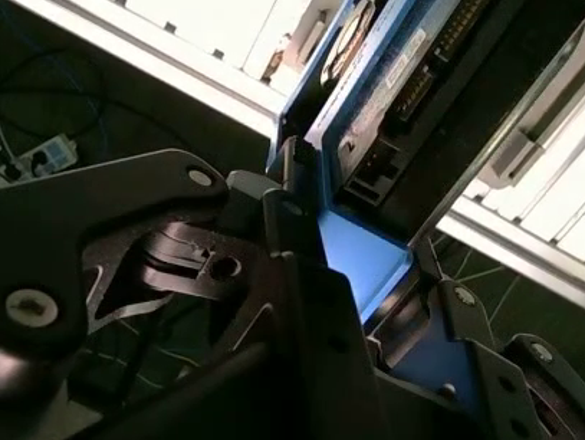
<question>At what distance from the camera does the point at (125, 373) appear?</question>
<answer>1658 mm</answer>
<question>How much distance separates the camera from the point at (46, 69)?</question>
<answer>1292 mm</answer>
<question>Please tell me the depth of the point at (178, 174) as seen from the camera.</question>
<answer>109 mm</answer>
